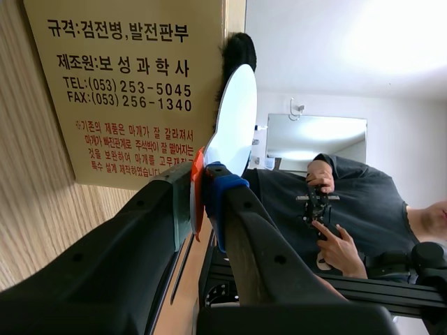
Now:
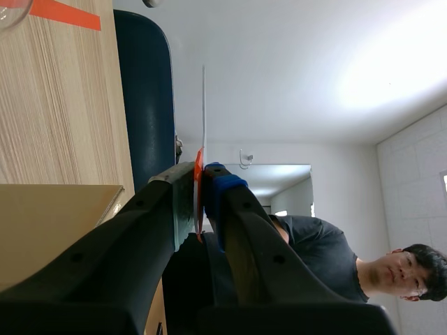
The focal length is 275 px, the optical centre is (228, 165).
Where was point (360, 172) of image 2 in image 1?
[423, 132]
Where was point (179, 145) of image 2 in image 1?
hidden
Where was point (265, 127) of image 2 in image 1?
[321, 73]
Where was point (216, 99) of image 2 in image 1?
[273, 35]
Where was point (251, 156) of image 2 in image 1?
[302, 107]
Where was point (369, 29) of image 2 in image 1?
out of view
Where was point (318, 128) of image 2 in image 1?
[382, 76]
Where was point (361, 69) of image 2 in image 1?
out of view
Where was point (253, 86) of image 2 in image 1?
[317, 19]
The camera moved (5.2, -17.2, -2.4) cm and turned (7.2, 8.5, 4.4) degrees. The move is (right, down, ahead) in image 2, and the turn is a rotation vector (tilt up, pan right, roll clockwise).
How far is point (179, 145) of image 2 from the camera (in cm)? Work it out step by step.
In image 1: hidden, so can't triangulate
Estimated depth ~ 257.1 cm
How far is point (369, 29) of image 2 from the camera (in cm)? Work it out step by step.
In image 1: out of view, so can't triangulate
Estimated depth ~ 130.0 cm
